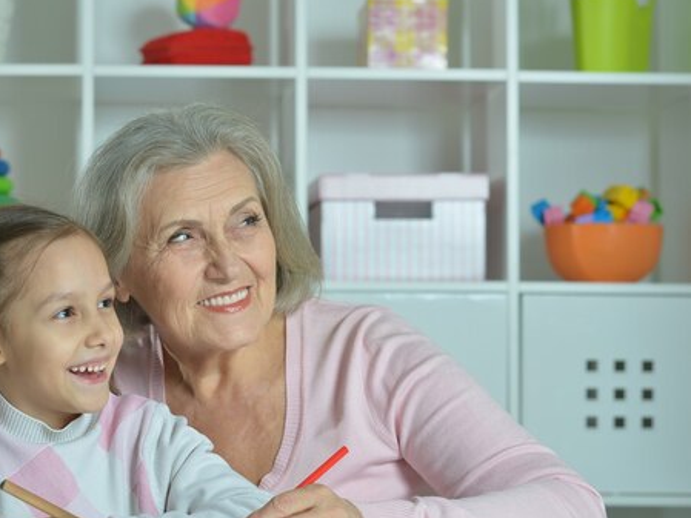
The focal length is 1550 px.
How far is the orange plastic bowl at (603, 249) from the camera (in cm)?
326.4
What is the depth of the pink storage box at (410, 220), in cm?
320.7
